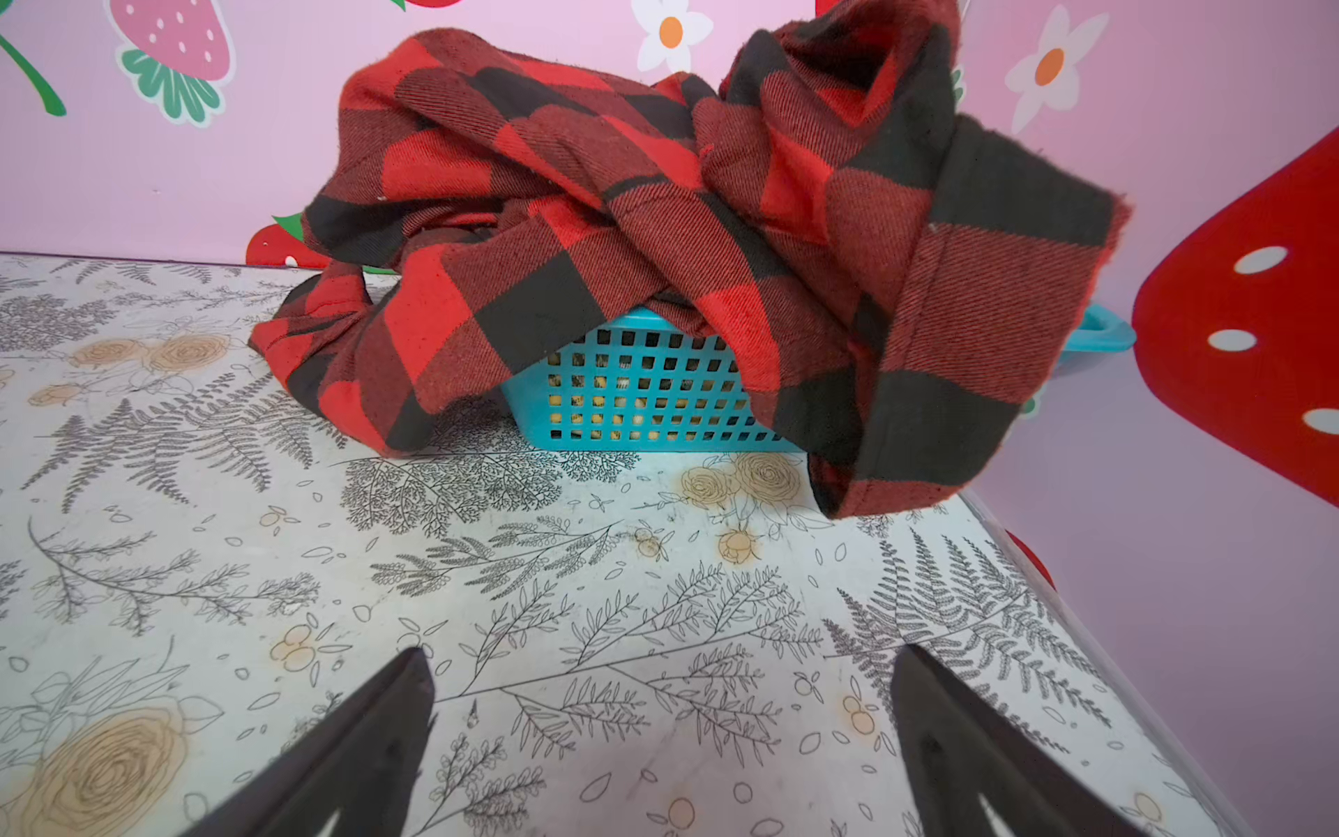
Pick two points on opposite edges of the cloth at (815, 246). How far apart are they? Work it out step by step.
Actual size ≈ 24.3 cm
Edge pixels: (330, 180), (1092, 285)
Size in the image = sqrt((1092 - 330)^2 + (285 - 180)^2) = 769 px
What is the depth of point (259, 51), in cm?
35.0
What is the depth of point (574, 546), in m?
0.228
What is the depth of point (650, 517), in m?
0.246
